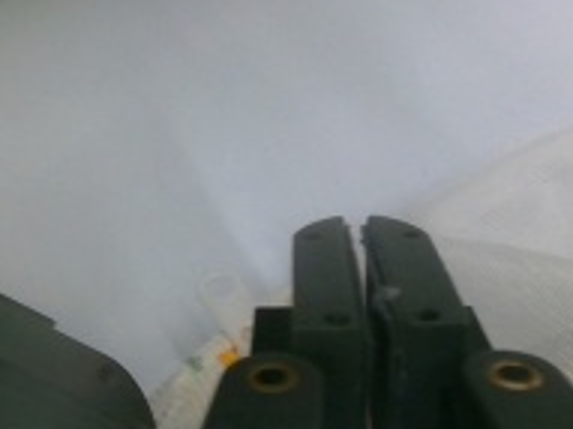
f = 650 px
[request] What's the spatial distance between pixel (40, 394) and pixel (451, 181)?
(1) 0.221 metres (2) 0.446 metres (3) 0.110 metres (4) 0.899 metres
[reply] 3
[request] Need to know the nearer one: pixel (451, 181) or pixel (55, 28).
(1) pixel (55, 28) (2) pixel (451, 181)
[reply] 2
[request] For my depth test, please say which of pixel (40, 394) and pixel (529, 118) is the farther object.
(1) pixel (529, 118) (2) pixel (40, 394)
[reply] 1
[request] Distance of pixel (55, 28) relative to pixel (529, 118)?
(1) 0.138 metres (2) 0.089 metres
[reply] 1
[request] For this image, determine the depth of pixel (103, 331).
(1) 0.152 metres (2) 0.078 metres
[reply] 1
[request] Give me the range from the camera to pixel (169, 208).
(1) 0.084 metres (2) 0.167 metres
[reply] 2
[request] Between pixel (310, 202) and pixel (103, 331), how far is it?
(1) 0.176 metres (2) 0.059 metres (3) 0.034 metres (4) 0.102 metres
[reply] 2
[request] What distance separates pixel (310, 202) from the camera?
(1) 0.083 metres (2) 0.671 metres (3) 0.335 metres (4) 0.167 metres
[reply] 4
